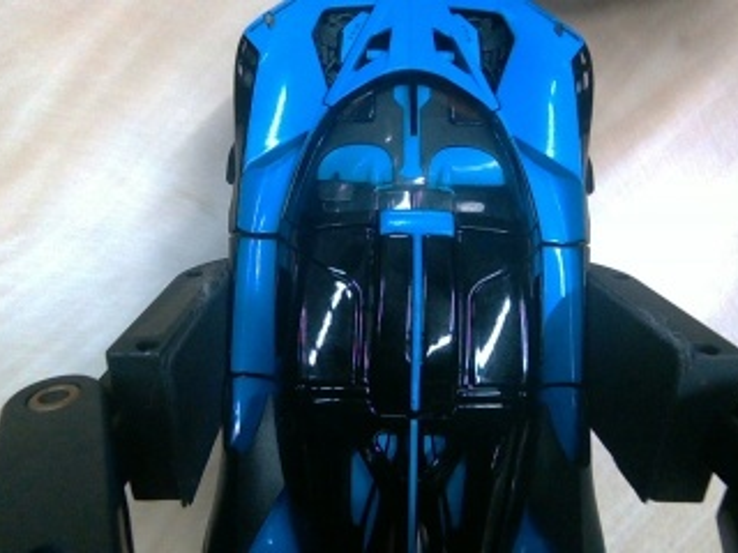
(1) Would the spot at 296,374 be farther from the viewpoint than the spot at 155,44? (yes/no)
Solution: no
(2) Between the spot at 296,374 and the blue toy car at 411,231, what's the distance in cm? Tell me briefly.
Solution: Roughly 2.8 centimeters in a straight line.
(3) How far apart, point to point, are the spot at 702,298 and the spot at 605,296 in cm? Tell me briefly.
Solution: roughly 8.6 centimeters
(4) Please determine how far apart the spot at 155,44 and the spot at 575,365 are. I need it in cm. Tell me briefly.
Solution: Around 14.6 centimeters, point to point.
(5) How far away from the viewer does the blue toy car at 411,231 sit in cm? Tell me briefly.
Solution: Roughly 7.5 centimeters.
(6) distance camera the spot at 660,397
I need it in cm. Tell me briefly.
Solution: 6.8 centimeters, roughly.
(7) What depth does the camera see the spot at 14,224 at in cm? Tell me briefly.
Solution: Estimated at 13.9 centimeters.
